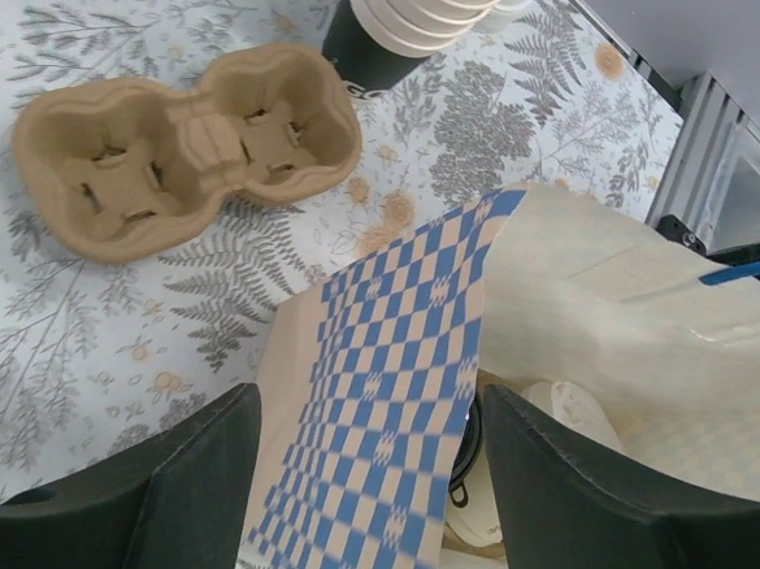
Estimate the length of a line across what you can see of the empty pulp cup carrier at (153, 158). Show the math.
Actual size: about 21.5 cm
Edges: (28, 194), (349, 102)
Size in pixels = sqrt((349 - 28)^2 + (194 - 102)^2) = 334 px
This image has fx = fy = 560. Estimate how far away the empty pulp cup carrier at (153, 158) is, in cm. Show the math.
Depth = focal length * actual size / size in pixels = 560 * 21.5 / 334 = 36.0 cm
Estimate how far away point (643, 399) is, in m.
0.396
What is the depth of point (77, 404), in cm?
35.8
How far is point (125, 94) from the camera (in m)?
0.340
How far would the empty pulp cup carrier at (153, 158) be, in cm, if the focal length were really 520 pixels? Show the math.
Depth = focal length * actual size / size in pixels = 520 * 21.5 / 334 = 33.5 cm
